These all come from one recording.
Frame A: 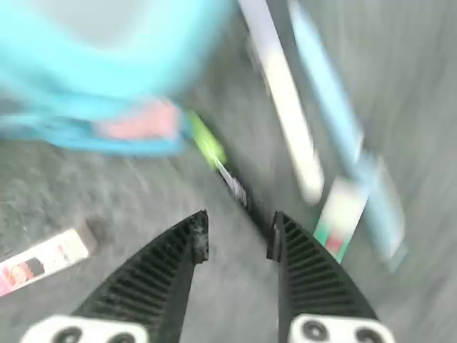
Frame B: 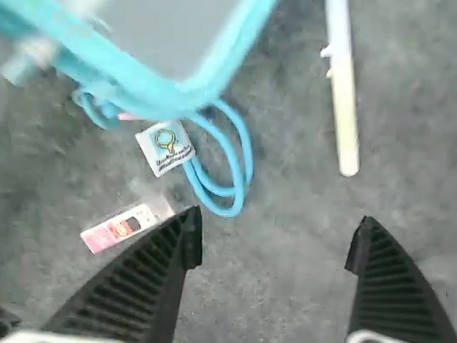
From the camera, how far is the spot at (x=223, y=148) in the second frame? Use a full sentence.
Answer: From the look of it, the spot at (x=223, y=148) in the second frame is 0.236 meters from the camera.
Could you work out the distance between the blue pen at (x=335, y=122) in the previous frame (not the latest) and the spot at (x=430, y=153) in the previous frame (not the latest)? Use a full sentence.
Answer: The real-world distance between the blue pen at (x=335, y=122) in the previous frame (not the latest) and the spot at (x=430, y=153) in the previous frame (not the latest) is approximately 0.065 meters.
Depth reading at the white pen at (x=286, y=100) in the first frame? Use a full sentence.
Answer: The z-distance from the camera to the white pen at (x=286, y=100) in the first frame is 0.169 meters.
